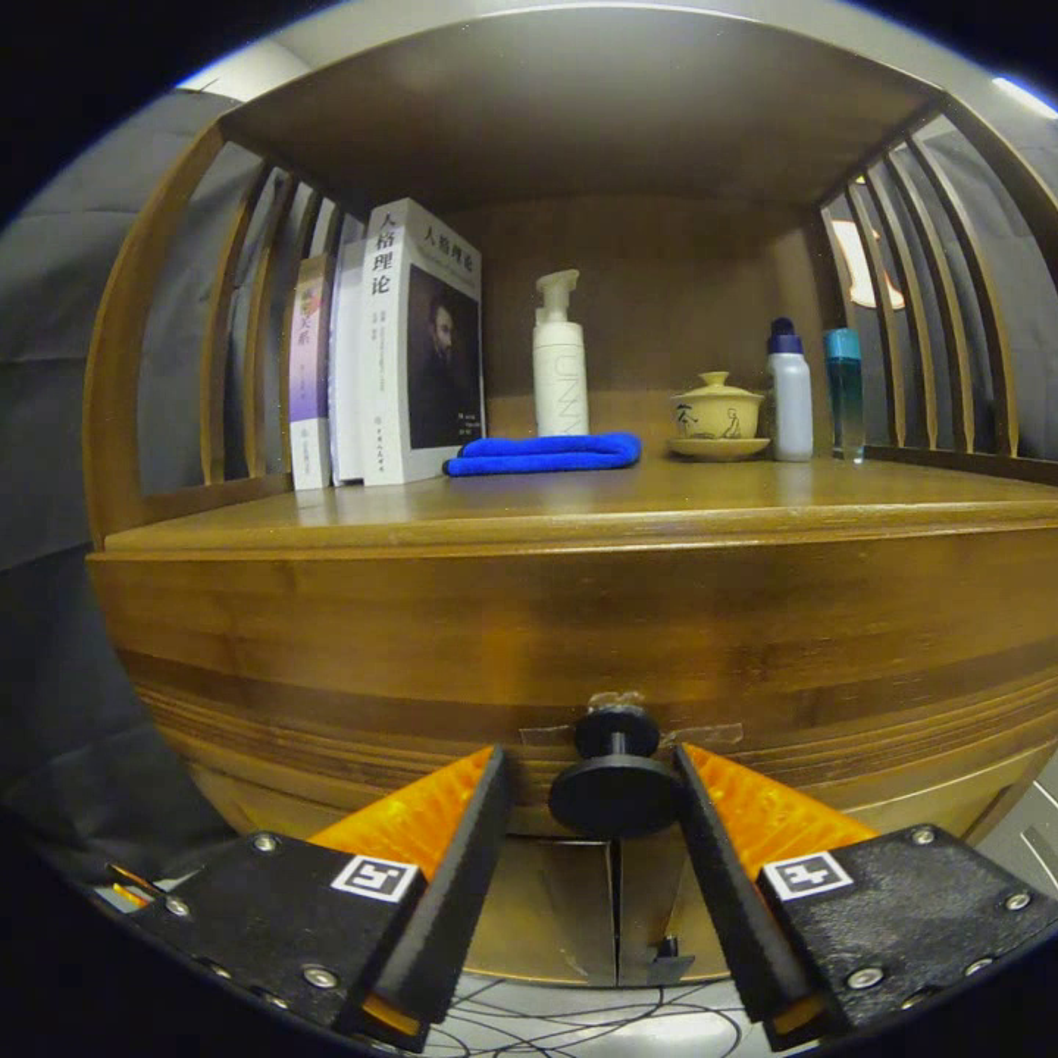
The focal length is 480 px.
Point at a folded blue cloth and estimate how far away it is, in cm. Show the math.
Position in the image: (544, 454)
Endpoints: (454, 458), (642, 449)
Size in the image = sqrt((642 - 454)^2 + (458 - 449)^2) = 188 px
True size ≈ 13.7 cm
Depth = focal length * true size / size in the image = 480 * 13.7 / 188 = 35.0 cm
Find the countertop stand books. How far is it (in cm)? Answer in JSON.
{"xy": [391, 344], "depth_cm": 28.4}
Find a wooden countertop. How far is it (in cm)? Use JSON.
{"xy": [811, 509], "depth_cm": 13.6}
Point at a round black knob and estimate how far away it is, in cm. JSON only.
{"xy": [614, 786], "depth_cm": 10.8}
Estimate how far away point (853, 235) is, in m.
0.360
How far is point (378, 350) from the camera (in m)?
0.286
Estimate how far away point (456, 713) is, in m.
0.144
